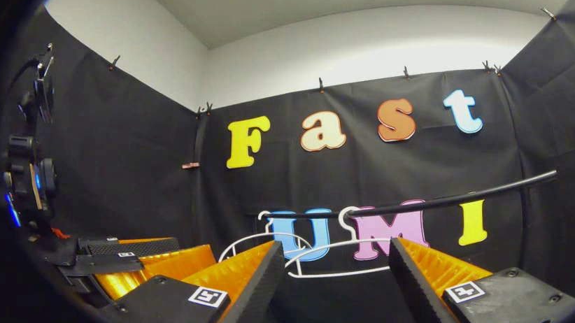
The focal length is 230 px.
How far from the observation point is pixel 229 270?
0.118 m

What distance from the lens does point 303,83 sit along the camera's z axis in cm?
163.6

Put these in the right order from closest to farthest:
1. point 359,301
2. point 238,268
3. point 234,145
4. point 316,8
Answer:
1. point 238,268
2. point 359,301
3. point 234,145
4. point 316,8

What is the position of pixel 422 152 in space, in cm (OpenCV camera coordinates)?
(63.0, -3.8, 90.4)

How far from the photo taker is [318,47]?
170.7 centimetres

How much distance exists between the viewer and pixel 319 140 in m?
1.107

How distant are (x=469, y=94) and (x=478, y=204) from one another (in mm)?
695

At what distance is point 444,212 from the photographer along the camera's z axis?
2.589ft

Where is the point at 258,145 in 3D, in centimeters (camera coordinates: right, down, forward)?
(-16.0, -9.8, 120.3)

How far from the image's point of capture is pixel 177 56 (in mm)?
1772

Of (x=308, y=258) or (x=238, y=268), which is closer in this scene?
(x=238, y=268)

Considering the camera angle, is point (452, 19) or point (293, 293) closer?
point (293, 293)

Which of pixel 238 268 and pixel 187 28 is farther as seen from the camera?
pixel 187 28

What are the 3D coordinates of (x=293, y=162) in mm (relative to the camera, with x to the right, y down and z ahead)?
(29, 6, 1118)

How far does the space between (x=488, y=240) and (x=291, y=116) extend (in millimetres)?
1273

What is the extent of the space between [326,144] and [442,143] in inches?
22.99

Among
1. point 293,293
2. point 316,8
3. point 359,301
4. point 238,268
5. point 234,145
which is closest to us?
point 238,268

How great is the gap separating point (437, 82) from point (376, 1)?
147.9 centimetres

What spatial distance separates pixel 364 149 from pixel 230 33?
84.16 inches

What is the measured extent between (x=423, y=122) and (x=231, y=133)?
1.060 metres

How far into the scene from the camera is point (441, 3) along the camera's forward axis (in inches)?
53.94

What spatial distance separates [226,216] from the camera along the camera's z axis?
1165 millimetres

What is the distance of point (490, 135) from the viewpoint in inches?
30.18
